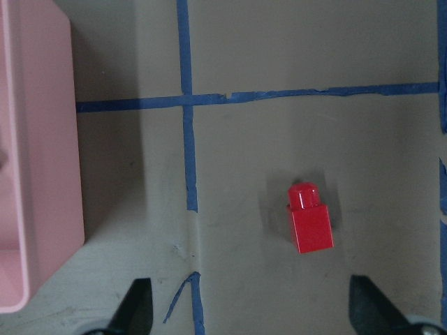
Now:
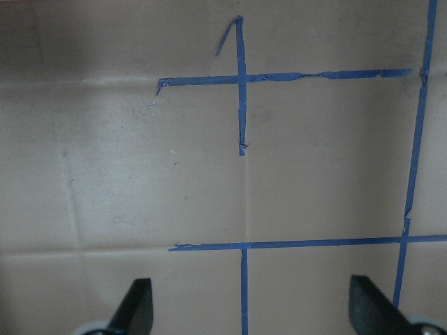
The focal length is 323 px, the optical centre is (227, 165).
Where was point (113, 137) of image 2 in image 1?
out of view
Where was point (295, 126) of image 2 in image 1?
out of view
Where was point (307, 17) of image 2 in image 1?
[283, 271]
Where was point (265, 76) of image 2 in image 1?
out of view
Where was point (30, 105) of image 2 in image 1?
out of view
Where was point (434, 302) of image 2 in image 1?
out of view
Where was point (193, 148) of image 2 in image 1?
out of view
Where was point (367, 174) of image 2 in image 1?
out of view
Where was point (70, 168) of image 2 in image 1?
out of view
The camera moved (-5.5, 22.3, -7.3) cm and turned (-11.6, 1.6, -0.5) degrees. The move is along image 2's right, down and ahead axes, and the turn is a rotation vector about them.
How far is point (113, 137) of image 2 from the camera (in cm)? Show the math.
In image 1: out of view, so can't triangulate
Estimated depth: about 43.8 cm
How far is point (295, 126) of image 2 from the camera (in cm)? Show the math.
In image 1: out of view, so can't triangulate
Estimated depth: about 43.7 cm
